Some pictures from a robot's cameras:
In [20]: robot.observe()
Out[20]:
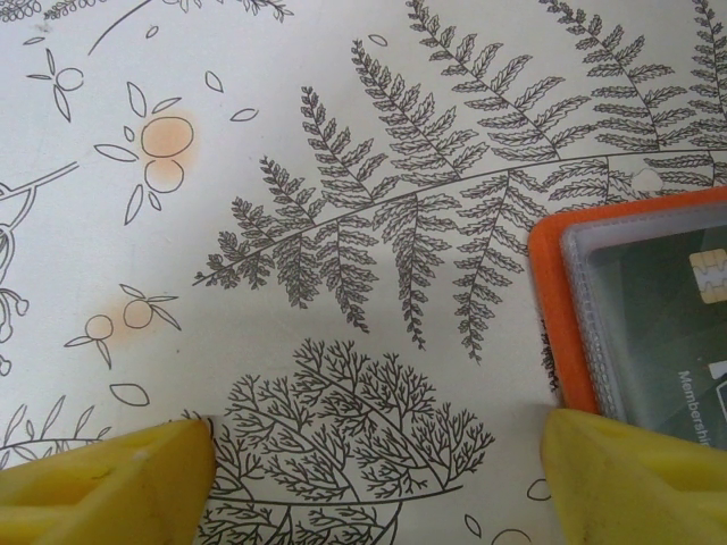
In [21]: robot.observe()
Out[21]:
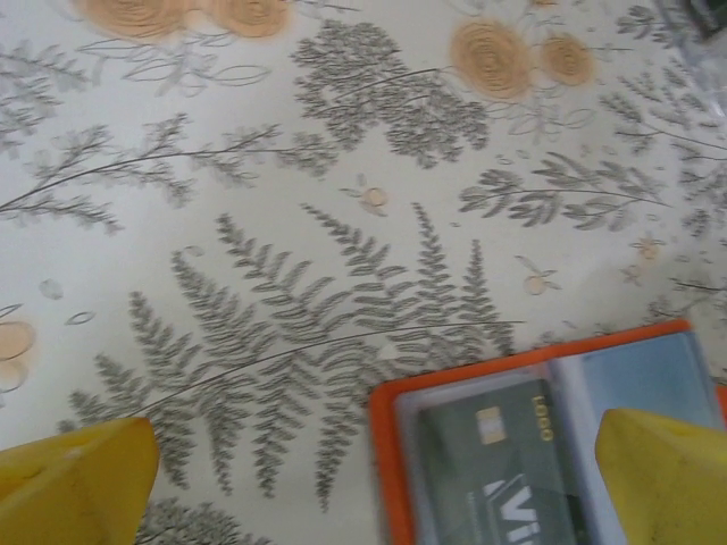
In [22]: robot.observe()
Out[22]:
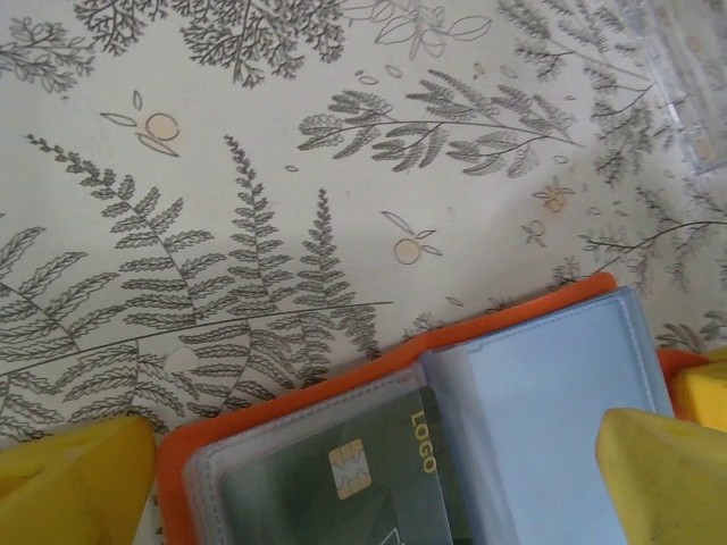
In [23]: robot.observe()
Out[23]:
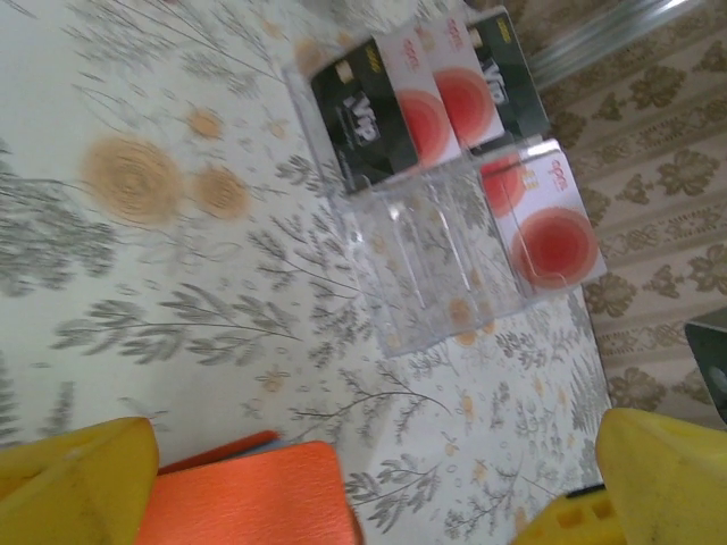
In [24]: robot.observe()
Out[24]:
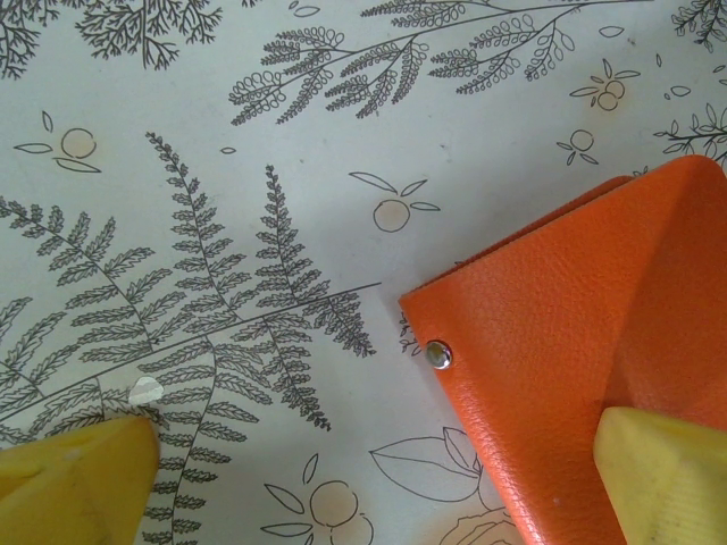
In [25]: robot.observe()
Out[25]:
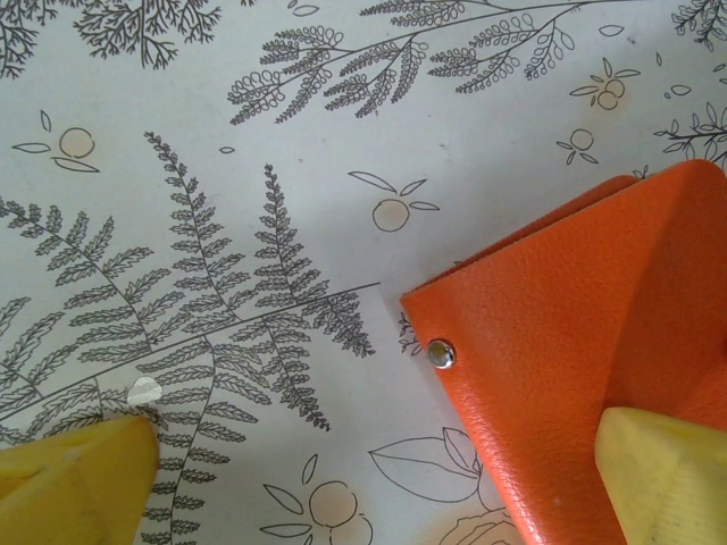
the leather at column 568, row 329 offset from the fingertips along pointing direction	0.3 inches
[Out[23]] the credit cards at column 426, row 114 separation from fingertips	9.1 inches
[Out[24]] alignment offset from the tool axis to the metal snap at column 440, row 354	Right by 0.5 inches, up by 0.6 inches
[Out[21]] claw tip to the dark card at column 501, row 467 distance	3.0 inches
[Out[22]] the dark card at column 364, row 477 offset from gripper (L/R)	Left by 0.1 inches
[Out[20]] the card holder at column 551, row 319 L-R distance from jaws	Right by 1.5 inches
